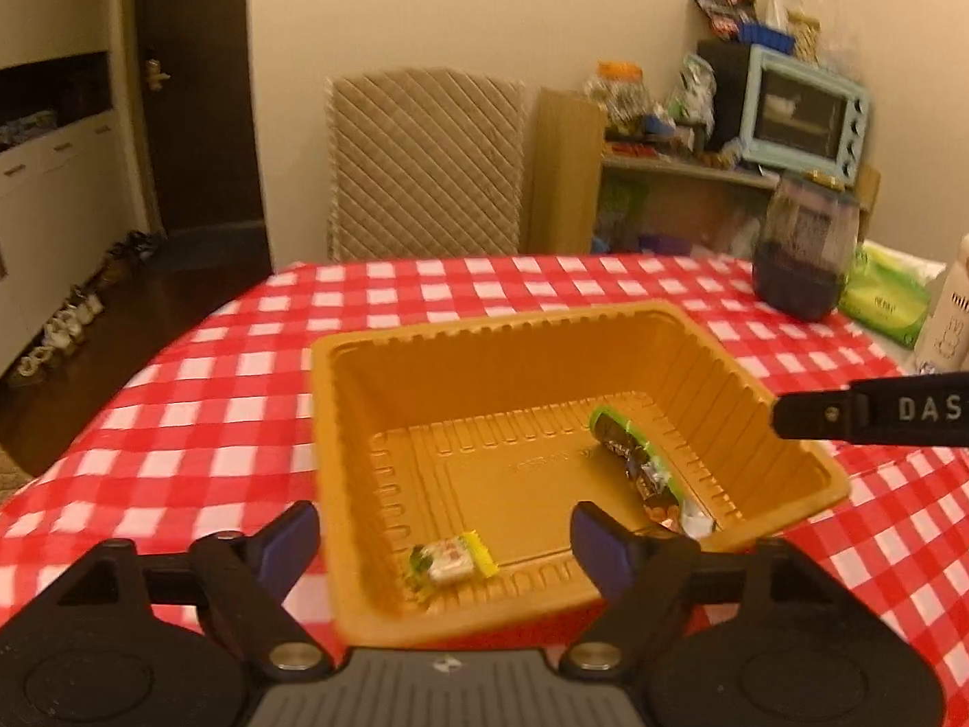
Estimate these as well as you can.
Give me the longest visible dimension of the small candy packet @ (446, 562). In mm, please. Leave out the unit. 44
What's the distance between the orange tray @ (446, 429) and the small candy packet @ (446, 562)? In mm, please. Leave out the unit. 119
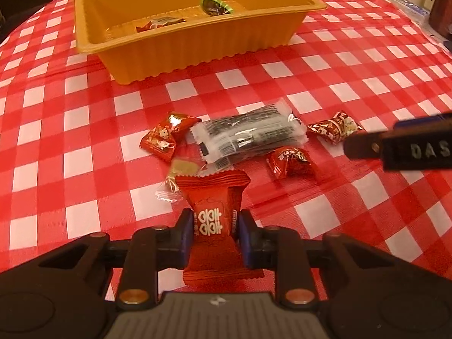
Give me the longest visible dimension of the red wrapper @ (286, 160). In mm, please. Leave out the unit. 34
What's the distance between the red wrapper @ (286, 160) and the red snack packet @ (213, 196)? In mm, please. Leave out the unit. 83
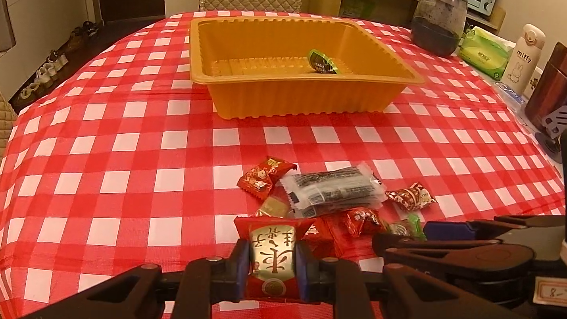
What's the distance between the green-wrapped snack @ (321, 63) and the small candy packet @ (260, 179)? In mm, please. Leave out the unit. 220
